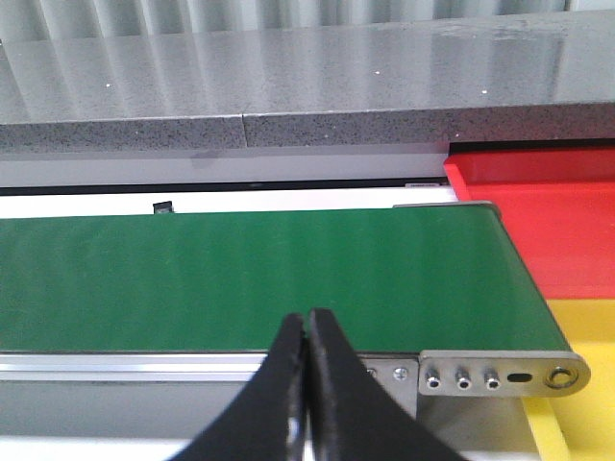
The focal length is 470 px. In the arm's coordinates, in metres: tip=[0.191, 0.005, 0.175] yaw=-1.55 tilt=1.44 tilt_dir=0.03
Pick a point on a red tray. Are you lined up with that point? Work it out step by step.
Red tray: pixel (566, 220)
Going straight down, the gripper lands: below the image
Error right in the image ≈ 0.232 m
Error up in the image ≈ 0.315 m
Image right, in the arm's axes = (cos(yaw), sin(yaw)) = (cos(-1.55), sin(-1.55)) = (0.021, -1.000)
Image up, in the arm's axes = (-sin(yaw), cos(yaw)) = (1.000, 0.021)
Move = error right · image right + error up · image up = 0.232 · (0.021, -1.000) + 0.315 · (1.000, 0.021) = (0.320, -0.225) m
New position = tip + move = (0.191, 0.005) + (0.320, -0.225) = (0.511, -0.220) m
Length of the move = √(0.320² + (-0.225)²) = 0.391 m
Lined up (within 0.02 m)? 0.391 ≥ 0.02, so no
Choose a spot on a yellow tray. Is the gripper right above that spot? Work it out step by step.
Yellow tray: pixel (586, 327)
Going straight down, the gripper lands: below the image
Error right in the image ≈ 0.172 m
Error up in the image ≈ 0.163 m
Image right, in the arm's axes = (cos(yaw), sin(yaw)) = (cos(-1.55), sin(-1.55)) = (0.021, -1.000)
Image up, in the arm's axes = (-sin(yaw), cos(yaw)) = (1.000, 0.021)
Move = error right · image right + error up · image up = 0.172 · (0.021, -1.000) + 0.163 · (1.000, 0.021) = (0.167, -0.169) m
New position = tip + move = (0.191, 0.005) + (0.167, -0.169) = (0.358, -0.164) m
Length of the move = √(0.167² + (-0.169)²) = 0.238 m
Lined up (within 0.02 m)? 0.238 ≥ 0.02, so no
